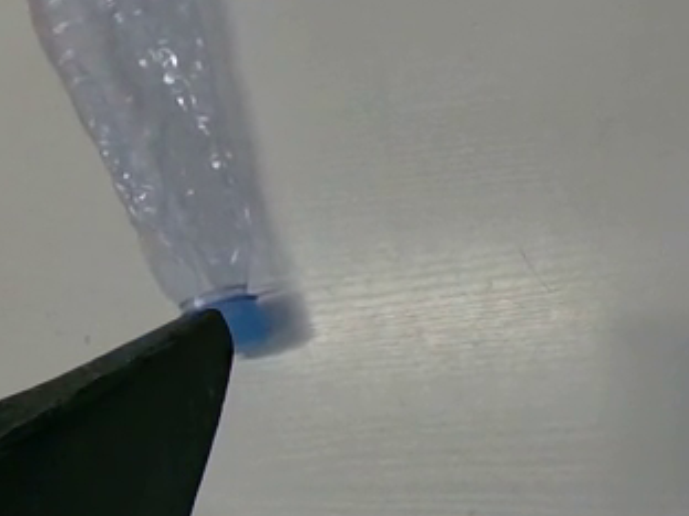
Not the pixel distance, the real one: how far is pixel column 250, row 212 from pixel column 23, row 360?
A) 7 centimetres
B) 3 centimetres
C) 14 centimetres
C) 14 centimetres
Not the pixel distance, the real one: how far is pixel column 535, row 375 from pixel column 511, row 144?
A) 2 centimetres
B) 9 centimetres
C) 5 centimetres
B) 9 centimetres
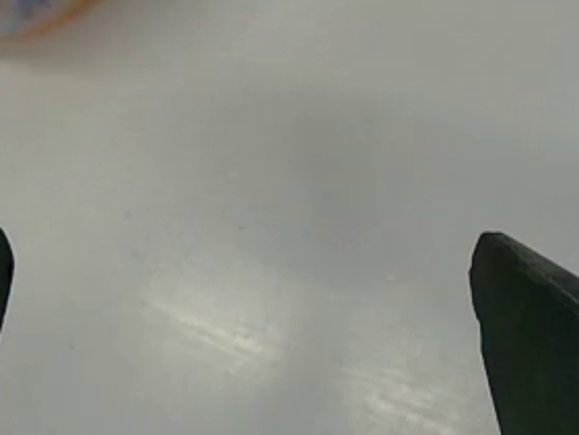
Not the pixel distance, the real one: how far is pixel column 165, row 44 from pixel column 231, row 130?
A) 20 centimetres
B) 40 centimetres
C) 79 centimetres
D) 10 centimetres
D) 10 centimetres
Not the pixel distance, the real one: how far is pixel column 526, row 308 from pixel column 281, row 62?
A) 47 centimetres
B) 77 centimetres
A) 47 centimetres
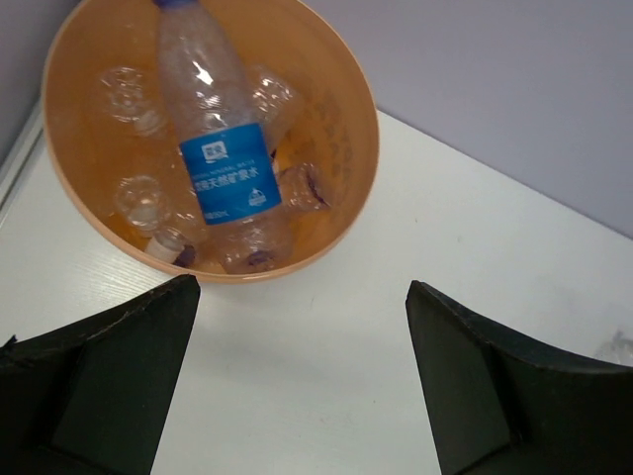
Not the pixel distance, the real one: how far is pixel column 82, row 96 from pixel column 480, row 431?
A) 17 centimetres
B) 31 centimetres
B) 31 centimetres
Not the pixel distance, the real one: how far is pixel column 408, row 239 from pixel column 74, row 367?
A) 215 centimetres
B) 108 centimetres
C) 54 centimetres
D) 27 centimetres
C) 54 centimetres
